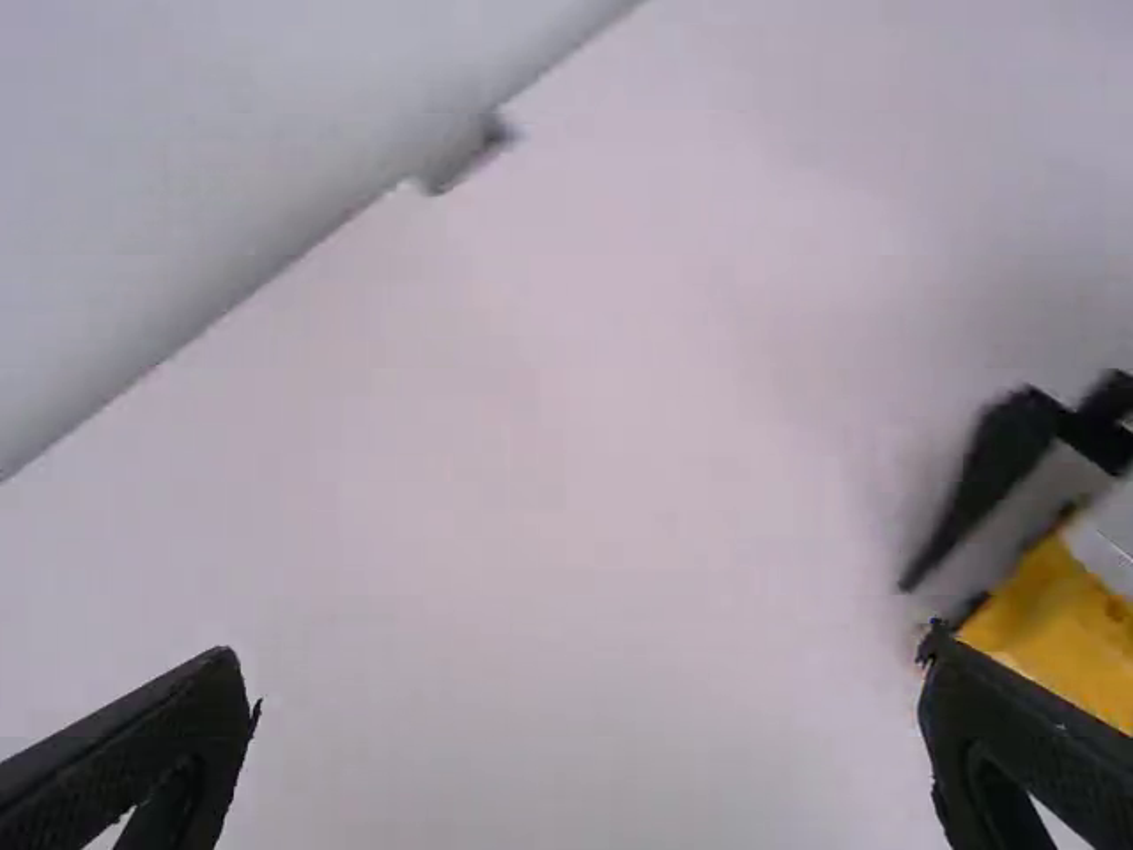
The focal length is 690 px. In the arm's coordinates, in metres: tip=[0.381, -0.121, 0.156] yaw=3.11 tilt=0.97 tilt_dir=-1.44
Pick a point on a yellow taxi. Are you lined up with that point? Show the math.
Yellow taxi: at (1061, 624)
Where the gripper would land if it went straight down: (700, 756)
Error right in the picture ≈ 0.119 m
Error up in the picture ≈ 0.035 m
Picture right, in the arm's axes = (cos(yaw), sin(yaw)) = (cos(3.11), sin(3.11)) = (-1.000, 0.032)
Picture up, in the arm's axes = (-sin(yaw), cos(yaw)) = (-0.032, -1.000)
Move = error right × picture right + error up × picture up = 0.119 × (-1.000, 0.032) + 0.035 × (-0.032, -1.000) = (-0.120, -0.031) m
New position = tip + move = (0.381, -0.121) + (-0.120, -0.031) = (0.261, -0.152) m
Length of the move = √((-0.120)² + (-0.031)²) = 0.124 m
Lined up (within 0.02 m)? 0.124 ≥ 0.02, so no
